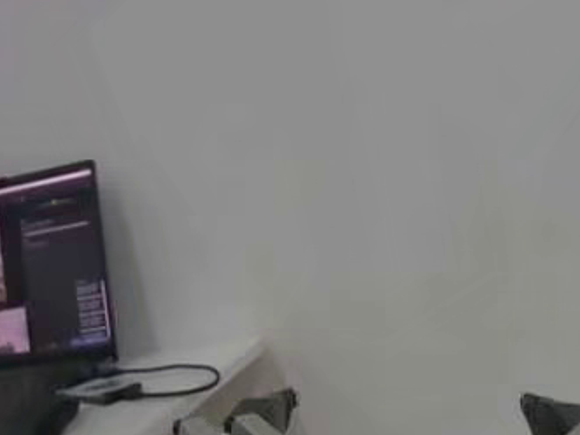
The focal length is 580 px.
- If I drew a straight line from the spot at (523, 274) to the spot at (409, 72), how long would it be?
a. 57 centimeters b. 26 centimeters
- b
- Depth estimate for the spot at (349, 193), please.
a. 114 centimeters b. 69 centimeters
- b
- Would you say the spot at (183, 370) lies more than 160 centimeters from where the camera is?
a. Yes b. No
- b
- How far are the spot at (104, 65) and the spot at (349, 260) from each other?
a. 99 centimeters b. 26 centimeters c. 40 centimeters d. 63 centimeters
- c
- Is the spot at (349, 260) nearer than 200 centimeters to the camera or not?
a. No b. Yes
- b
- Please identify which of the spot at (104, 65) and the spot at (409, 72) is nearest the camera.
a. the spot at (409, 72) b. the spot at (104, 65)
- a
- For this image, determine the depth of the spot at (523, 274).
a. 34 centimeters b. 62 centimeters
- b
